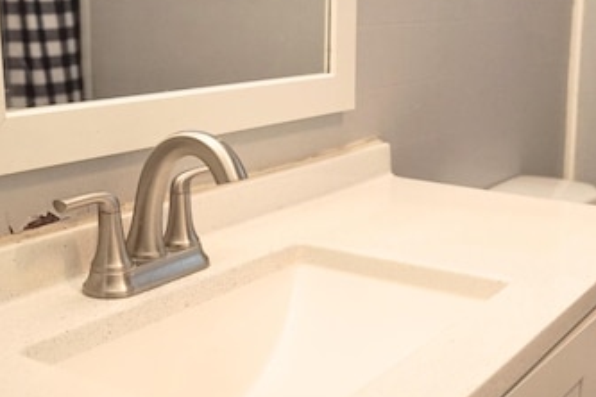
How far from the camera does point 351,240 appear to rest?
1149 mm

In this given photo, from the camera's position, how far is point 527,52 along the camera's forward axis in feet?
6.50

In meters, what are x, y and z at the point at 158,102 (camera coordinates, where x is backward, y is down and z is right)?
(-1.09, -0.11, -0.16)

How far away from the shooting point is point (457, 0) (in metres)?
1.67

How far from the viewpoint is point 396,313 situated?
3.42ft

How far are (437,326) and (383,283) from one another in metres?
0.10

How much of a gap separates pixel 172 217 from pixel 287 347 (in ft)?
0.66

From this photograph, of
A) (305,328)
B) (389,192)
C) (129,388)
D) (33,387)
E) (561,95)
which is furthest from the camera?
(561,95)

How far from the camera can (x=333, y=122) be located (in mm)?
1413

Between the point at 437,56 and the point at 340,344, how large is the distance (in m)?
0.76

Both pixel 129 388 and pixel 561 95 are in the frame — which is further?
pixel 561 95

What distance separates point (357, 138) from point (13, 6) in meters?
0.65

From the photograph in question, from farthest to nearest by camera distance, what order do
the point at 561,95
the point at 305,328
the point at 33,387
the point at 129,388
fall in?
the point at 561,95 > the point at 305,328 > the point at 129,388 > the point at 33,387

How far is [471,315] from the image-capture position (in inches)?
35.1

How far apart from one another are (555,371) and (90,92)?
0.59 metres

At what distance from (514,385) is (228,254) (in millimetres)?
404

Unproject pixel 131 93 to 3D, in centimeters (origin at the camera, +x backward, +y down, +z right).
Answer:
(-108, -12, -19)

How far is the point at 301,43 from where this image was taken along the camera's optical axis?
1.34 m

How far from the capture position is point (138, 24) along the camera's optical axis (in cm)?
112

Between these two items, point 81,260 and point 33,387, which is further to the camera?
point 81,260

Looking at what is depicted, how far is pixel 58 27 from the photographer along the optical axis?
1014mm

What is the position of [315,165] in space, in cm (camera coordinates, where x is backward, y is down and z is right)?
(-135, -5, 3)

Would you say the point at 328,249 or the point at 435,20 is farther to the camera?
the point at 435,20
